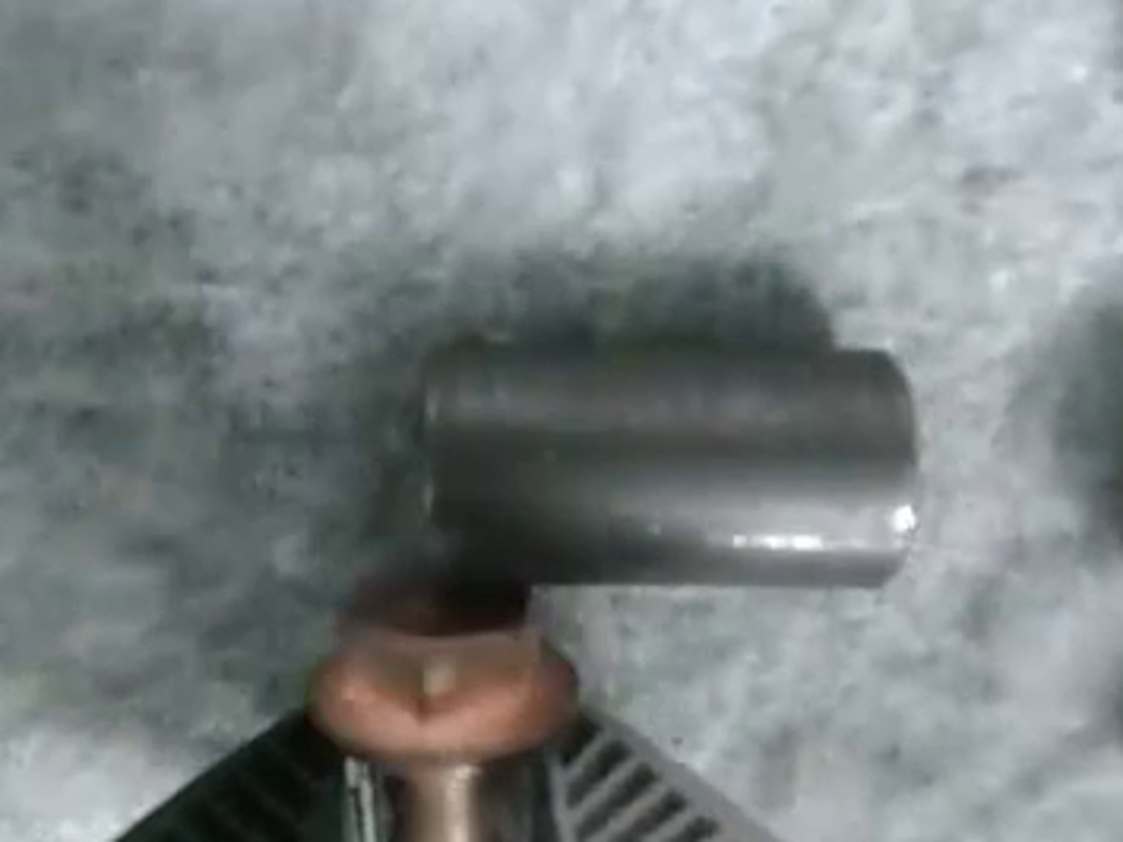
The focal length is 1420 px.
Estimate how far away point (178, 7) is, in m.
0.098
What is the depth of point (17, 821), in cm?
11.9
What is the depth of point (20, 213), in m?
0.102
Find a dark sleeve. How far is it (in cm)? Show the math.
Pixel: (675, 466)
Edges: (424, 460), (914, 465)
Apparent size = sqrt((914 - 424)**2 + (465 - 460)**2) = 490 px
True size ~ 3.4 cm
Depth = focal length * true size / apparent size = 1420 * 3.4 / 490 = 9.9 cm
